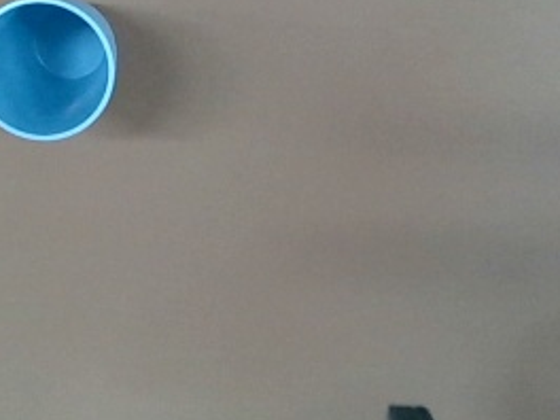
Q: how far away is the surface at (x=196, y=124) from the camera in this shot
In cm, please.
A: 55.5
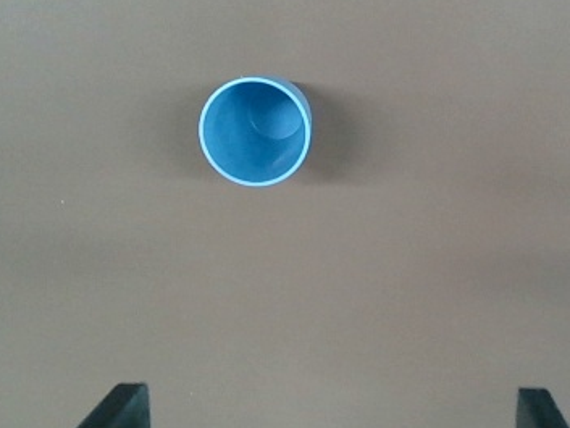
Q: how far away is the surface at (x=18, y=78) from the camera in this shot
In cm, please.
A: 57.1
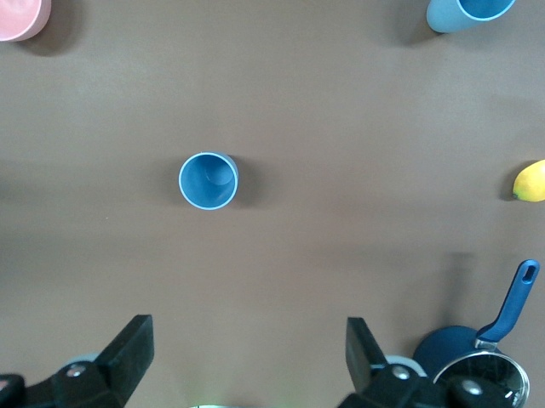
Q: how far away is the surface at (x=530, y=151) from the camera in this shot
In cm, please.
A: 54.3
